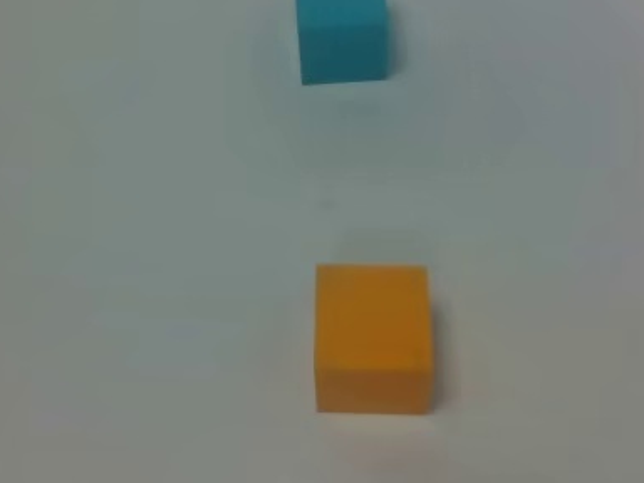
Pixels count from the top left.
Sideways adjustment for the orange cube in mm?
Right 45 millimetres.
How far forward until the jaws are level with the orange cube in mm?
194 millimetres.
